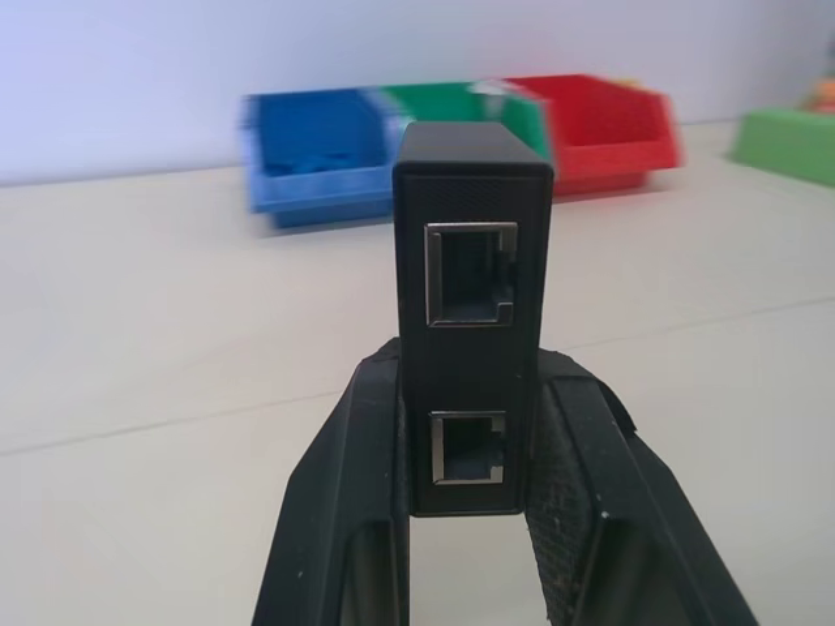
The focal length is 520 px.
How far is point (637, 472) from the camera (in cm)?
6.2
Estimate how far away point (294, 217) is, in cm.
39.7
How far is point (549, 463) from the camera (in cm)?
7.1
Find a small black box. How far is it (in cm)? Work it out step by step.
Position in the image: (474, 188)
Edge pixels: (399, 318), (540, 318)
Size in the image = 540 - 399 = 141 px
Real size ~ 2.0 cm
Distance = focal length * real size / size in the image = 520 * 2.0 / 141 = 7.4 cm
